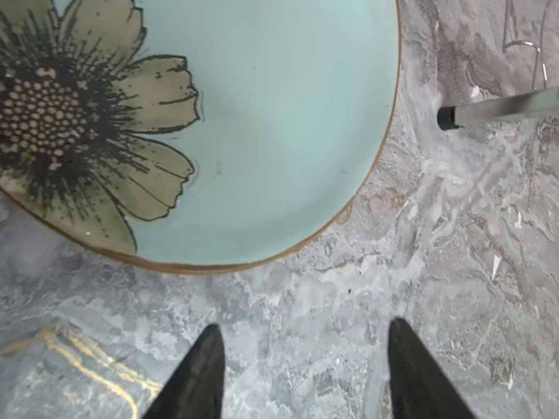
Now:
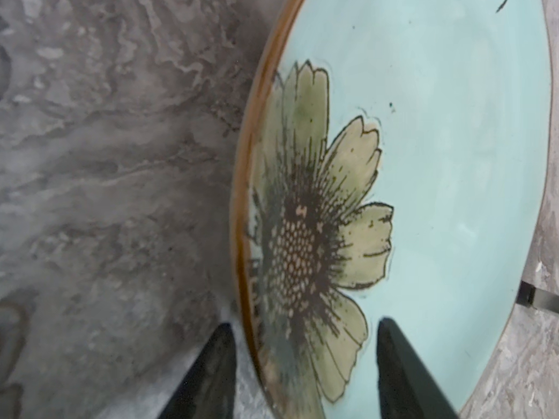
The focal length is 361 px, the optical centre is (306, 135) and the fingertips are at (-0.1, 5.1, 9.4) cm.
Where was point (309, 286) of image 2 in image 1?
[86, 133]
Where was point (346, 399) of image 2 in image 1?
[171, 219]
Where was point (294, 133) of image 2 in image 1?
out of view
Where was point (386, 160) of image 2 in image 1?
[151, 16]
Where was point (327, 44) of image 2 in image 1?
out of view
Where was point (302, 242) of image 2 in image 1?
[60, 98]
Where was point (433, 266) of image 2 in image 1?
[269, 100]
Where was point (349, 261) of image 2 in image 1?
[139, 109]
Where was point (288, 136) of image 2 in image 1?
out of view
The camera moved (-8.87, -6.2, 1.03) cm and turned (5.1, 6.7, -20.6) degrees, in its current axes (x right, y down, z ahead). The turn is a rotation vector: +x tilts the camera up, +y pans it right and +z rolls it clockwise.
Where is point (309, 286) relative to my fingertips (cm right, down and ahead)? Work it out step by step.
Match in image 1: (86, 133)
Lens distortion: small
With the camera's turn undone = (86, 133) rotated by (-5.1, -6.7, 20.6) degrees = (37, 74)
Parallax in x = 37 − 309 = -272 px
Pixels from centre = 37 − 306 = -269 px
Depth = (focal length × move right − pixels from centre × move ahead) ÷ parallax = (361 × (-8.87) − (-269) × 1.03) ÷ (-272) = (-3202.07 − (-277.07)) ÷ (-272) = -2925 ÷ (-272) = 10.8 cm
Right of the camera ≈ 0.1 cm
Down from the camera ≈ 4.2 cm
Offset = (right, down, depth) − fingertips = (0.1, 4.2, 10.8) − (-0.1, 5.1, 9.4) = (0.2, -0.9, 1.4) cm
Would closing now pinch that exact spot? no
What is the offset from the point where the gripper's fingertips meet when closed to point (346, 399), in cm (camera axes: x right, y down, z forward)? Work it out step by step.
Match in image 1: (171, 219)
Lens distortion: small
With the camera's turn undone = (171, 219) rotated by (-5.1, -6.7, 20.6) degrees = (89, 193)
Parallax in x = 89 − 346 = -257 px
Pixels from centre = 89 − 306 = -217 px
Depth = (focal length × move right − pixels from centre × move ahead) ÷ parallax = (361 × (-8.87) − (-217) × 1.03) ÷ (-257) = (-3202.07 − (-223.51)) ÷ (-257) = -2978.56 ÷ (-257) = 11.6 cm
Right of the camera ≈ 1.3 cm
Down from the camera ≈ 7.9 cm
Offset = (right, down, depth) − fingertips = (1.3, 7.9, 11.6) − (-0.1, 5.1, 9.4) = (1.4, 2.8, 2.2) cm
Would closing now pinch that exact spot? no
